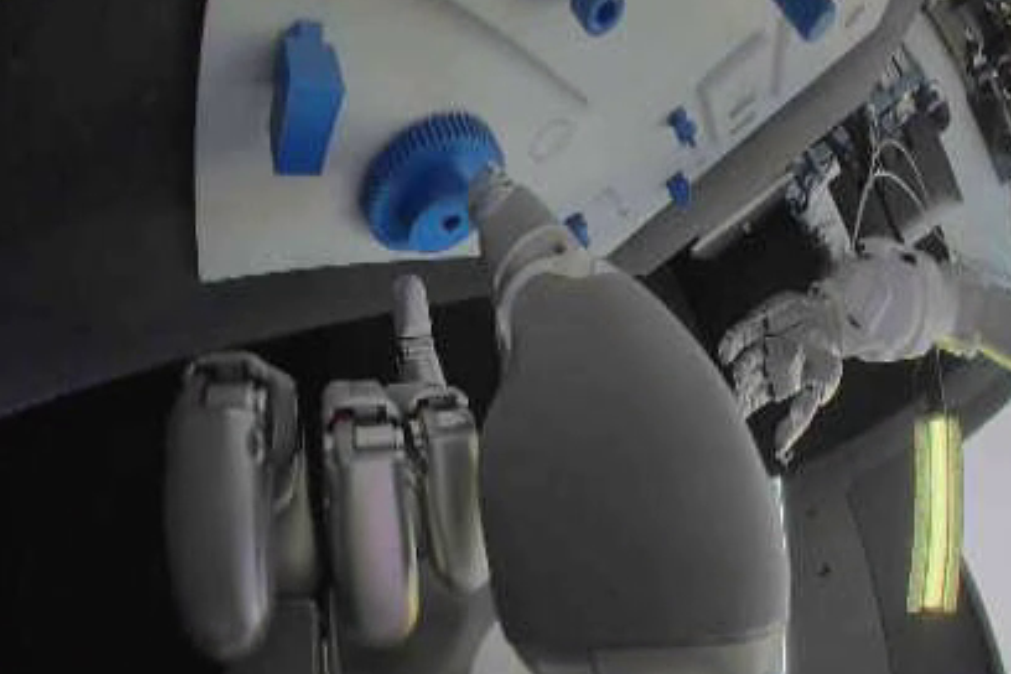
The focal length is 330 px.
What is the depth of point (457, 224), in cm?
13.5
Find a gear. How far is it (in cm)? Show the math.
Position in the image: (437, 179)
Endpoints: (398, 249), (456, 113)
Apparent size = sqrt((456 - 398)**2 + (249 - 113)**2) = 148 px
True size ~ 5.1 cm
Depth = focal length * true size / apparent size = 330 * 5.1 / 148 = 11.4 cm
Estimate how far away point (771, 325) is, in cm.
26.5
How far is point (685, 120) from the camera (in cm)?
17.4
